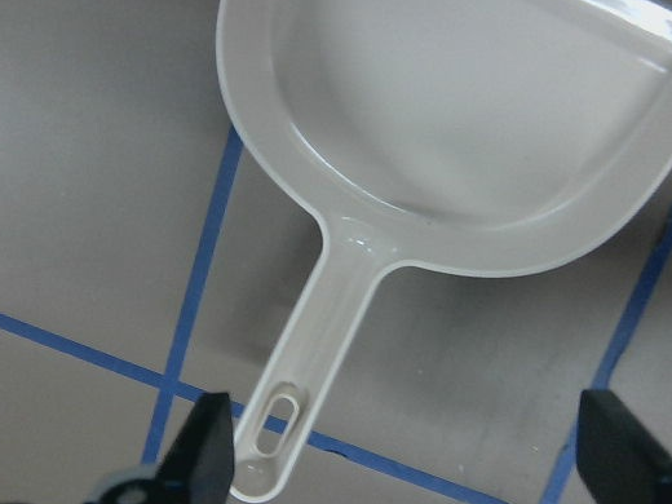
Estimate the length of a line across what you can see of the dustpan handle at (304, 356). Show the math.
Real size ≈ 13.3 cm
Edge pixels: (235, 495), (368, 229)
Size in pixels = √((368 − 235)² + (495 − 229)²) = 297 px
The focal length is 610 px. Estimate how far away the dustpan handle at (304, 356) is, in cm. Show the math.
Distance from the camera = focal length × real size ÷ size in pixels = 610 × 13.3 ÷ 297 = 27.3 cm
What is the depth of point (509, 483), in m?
0.357
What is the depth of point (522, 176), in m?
0.320
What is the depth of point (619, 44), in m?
0.304
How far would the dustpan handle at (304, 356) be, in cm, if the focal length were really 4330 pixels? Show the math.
Distance from the camera = focal length × real size ÷ size in pixels = 4330 × 13.3 ÷ 297 = 193.9 cm
